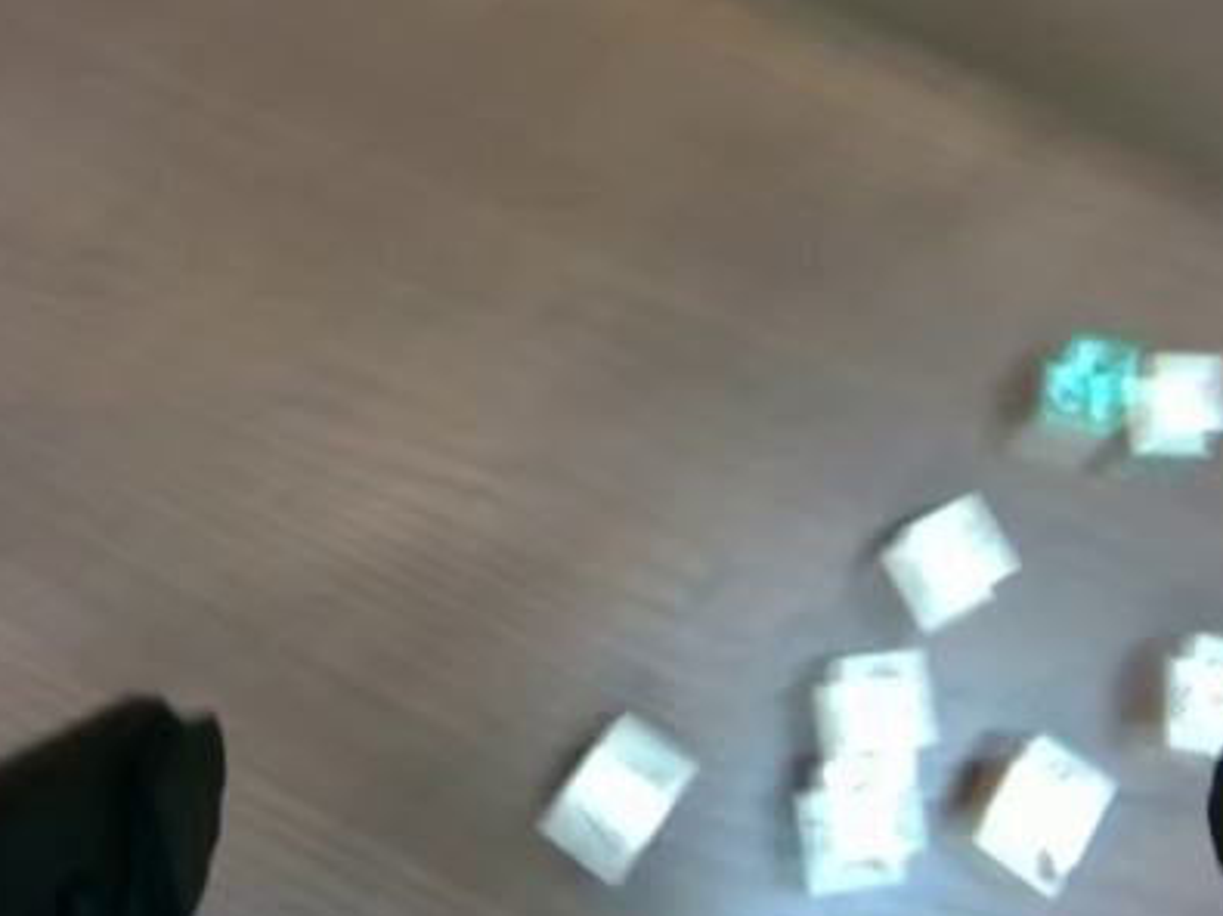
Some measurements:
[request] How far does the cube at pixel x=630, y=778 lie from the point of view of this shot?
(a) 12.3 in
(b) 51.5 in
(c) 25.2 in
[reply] a
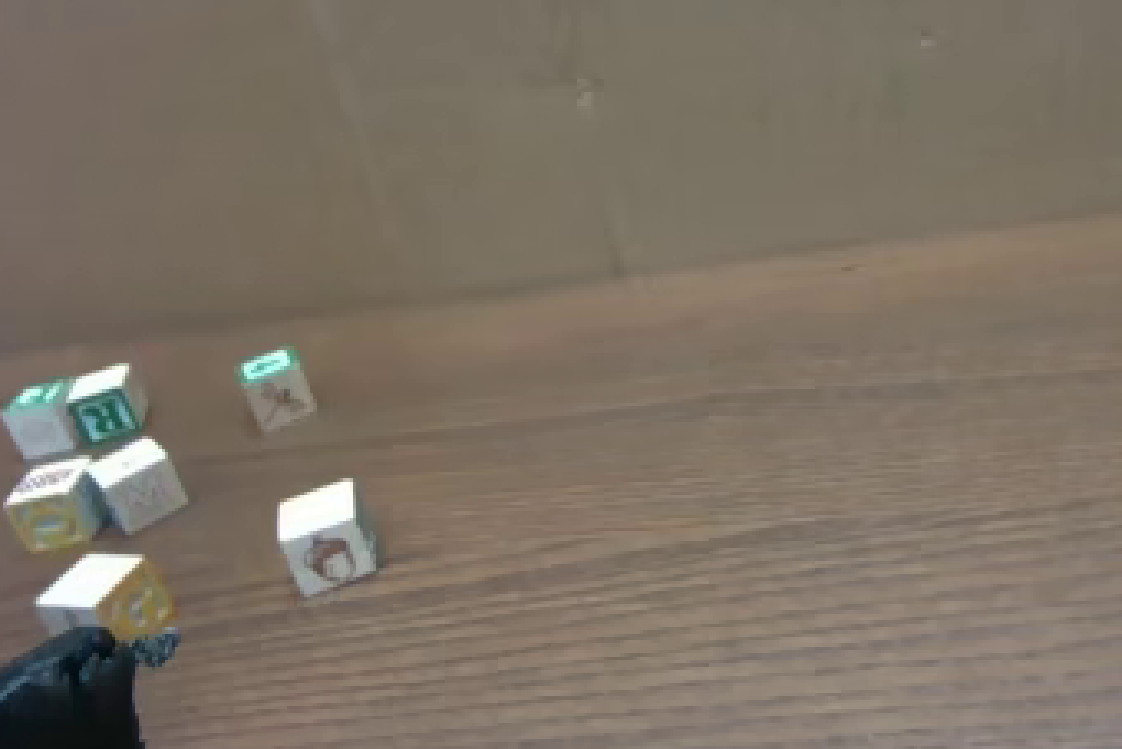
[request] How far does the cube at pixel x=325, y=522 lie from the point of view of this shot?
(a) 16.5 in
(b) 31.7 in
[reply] a
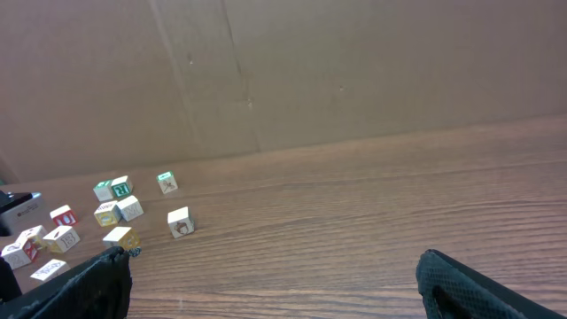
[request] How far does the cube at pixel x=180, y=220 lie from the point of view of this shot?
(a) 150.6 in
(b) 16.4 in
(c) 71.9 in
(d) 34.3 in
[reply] b
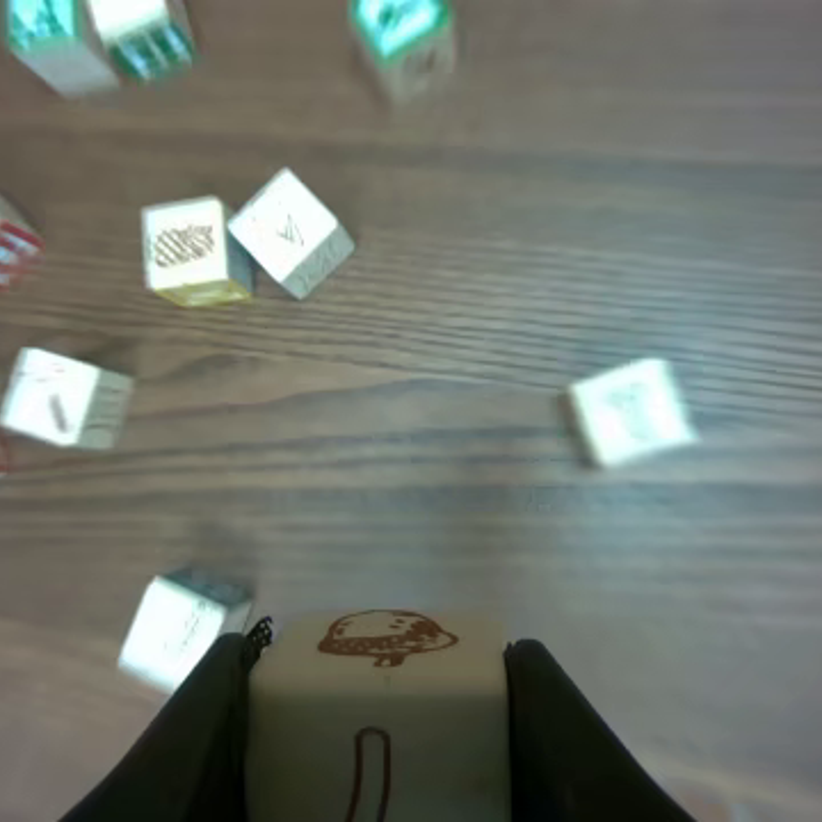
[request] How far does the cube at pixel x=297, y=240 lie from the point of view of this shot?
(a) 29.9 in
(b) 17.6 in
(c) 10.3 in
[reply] c
